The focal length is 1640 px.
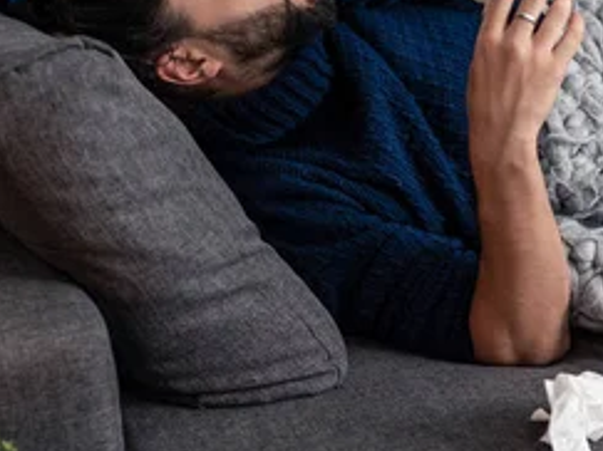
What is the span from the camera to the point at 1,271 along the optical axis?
4.79 feet

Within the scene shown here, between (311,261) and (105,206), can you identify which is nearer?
(105,206)

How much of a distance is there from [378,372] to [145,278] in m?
0.29

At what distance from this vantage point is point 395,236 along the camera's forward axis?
5.46 ft

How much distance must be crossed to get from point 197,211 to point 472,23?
1.78 feet

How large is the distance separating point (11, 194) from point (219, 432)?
0.29 metres

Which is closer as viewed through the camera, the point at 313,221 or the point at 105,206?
the point at 105,206

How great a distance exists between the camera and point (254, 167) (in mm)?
1750

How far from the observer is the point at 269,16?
1758 mm

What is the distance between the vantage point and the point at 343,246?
65.5 inches

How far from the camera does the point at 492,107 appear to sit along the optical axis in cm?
162

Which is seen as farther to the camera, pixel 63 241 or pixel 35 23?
pixel 35 23

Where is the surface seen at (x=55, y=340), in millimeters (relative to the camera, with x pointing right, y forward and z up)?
(-209, 1384, -98)

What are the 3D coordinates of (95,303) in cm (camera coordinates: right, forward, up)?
(-19, 148, -7)

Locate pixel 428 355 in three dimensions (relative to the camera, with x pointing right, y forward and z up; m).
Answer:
(0.13, 1.67, -0.13)

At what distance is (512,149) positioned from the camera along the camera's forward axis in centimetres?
160

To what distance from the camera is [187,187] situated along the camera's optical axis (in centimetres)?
150

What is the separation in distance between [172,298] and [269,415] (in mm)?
159

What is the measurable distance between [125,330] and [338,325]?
28 cm

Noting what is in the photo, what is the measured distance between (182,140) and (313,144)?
0.96 ft

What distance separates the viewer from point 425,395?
1.58 meters
